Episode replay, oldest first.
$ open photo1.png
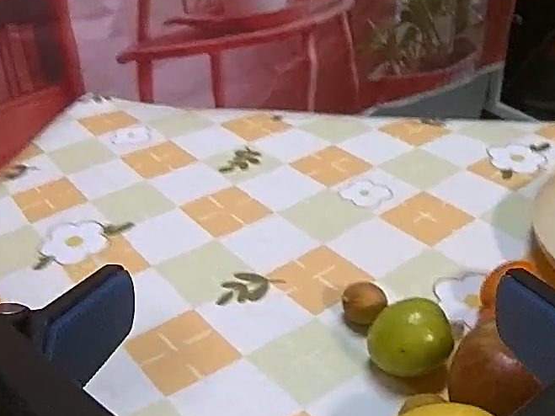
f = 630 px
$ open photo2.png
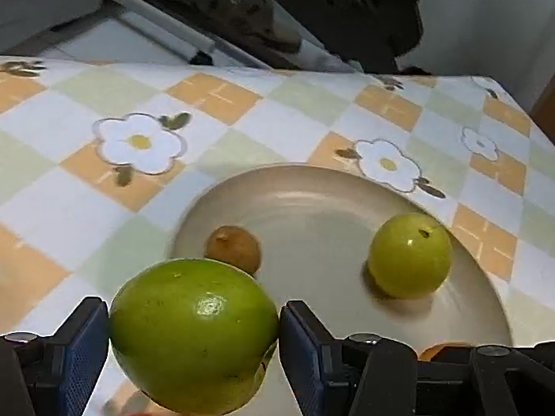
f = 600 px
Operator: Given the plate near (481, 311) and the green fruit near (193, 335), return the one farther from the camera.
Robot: plate
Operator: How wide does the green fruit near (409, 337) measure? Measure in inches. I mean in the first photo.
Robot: 2.0
